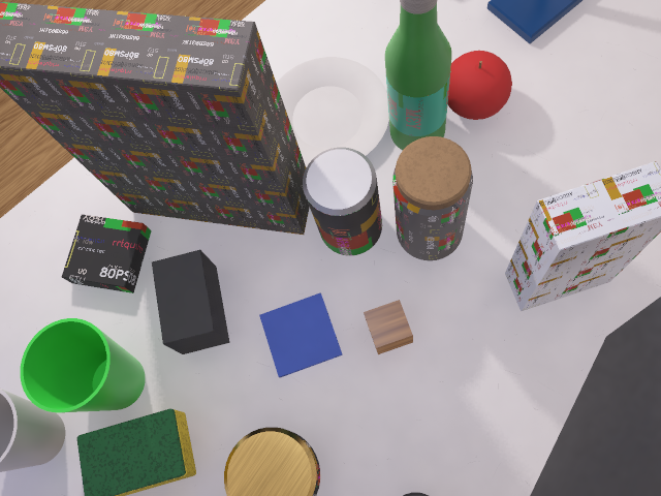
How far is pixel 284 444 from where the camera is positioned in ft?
2.003

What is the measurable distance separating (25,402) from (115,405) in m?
0.078

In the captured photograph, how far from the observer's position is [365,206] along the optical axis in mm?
589

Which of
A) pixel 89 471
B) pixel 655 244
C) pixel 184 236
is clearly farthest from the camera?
pixel 184 236

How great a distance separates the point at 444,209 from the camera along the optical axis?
56.1 cm

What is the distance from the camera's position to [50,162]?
5.011 feet

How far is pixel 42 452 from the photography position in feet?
2.070

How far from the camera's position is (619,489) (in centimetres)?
28.1

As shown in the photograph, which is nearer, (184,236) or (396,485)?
(396,485)

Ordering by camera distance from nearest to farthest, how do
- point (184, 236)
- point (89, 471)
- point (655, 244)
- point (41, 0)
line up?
1. point (89, 471)
2. point (655, 244)
3. point (184, 236)
4. point (41, 0)

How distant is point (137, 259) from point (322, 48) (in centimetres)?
32.1

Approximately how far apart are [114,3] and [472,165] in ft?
4.158

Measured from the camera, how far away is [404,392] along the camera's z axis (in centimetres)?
64.7

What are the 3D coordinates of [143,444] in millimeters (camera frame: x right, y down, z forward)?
(-173, 182, 622)

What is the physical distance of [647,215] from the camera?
18.94 inches

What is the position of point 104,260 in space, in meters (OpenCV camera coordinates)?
(-0.235, 0.013, 0.701)

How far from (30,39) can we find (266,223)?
291 millimetres

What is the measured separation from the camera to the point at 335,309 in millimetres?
681

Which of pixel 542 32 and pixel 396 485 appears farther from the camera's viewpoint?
pixel 542 32

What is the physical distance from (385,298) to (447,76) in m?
0.222

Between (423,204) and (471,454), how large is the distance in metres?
0.244

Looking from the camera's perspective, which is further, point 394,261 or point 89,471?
point 394,261

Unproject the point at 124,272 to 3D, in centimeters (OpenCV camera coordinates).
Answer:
(-21.2, 2.5, 69.4)
